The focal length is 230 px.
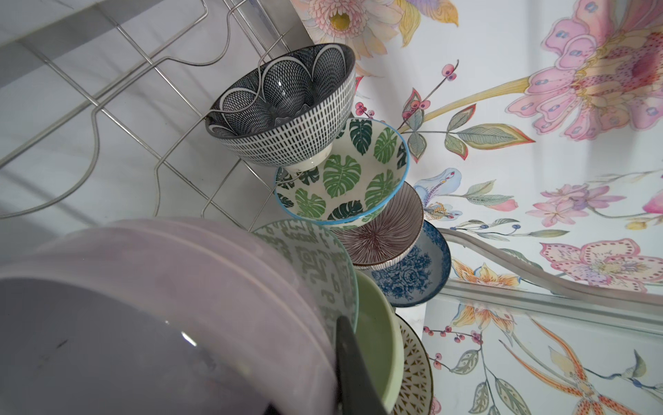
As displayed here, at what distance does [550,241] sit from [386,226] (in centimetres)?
36.2

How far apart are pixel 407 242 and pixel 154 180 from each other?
8.62 inches

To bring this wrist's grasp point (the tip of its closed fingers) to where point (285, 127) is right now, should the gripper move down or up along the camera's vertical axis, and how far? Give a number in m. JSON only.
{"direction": "up", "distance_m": 0.087}

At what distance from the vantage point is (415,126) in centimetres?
33.9

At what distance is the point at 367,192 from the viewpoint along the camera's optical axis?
0.231 metres

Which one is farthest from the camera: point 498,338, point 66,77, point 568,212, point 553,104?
point 498,338

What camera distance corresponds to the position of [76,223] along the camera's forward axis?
0.145 m

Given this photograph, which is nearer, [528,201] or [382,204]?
[382,204]

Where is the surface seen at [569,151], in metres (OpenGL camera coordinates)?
(0.305, 0.052, -0.284)

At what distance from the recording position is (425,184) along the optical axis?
16.68 inches

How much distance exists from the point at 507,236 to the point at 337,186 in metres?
0.393

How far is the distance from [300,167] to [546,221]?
1.423 ft

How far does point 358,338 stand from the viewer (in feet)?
0.564

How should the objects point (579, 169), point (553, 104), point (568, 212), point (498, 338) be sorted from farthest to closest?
point (498, 338) → point (568, 212) → point (579, 169) → point (553, 104)

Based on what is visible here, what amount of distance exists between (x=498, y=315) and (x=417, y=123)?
1.697 feet

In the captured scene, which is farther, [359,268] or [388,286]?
[388,286]

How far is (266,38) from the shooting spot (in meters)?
0.235

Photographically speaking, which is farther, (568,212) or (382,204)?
(568,212)

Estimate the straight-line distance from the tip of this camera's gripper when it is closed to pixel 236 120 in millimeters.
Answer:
161

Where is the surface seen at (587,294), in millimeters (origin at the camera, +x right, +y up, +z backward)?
(250, -86, -218)

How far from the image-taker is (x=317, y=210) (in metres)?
0.229

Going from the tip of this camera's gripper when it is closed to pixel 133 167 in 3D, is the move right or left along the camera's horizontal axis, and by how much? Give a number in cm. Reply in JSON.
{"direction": "left", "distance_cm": 13.6}

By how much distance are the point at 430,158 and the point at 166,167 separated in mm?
356

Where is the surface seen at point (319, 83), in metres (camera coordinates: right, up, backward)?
(-0.003, 0.091, -0.200)

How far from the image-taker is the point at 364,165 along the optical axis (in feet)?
0.819

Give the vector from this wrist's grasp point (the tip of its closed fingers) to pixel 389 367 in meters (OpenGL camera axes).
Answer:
(0.045, -0.054, -0.057)

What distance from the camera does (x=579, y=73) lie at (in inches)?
8.94
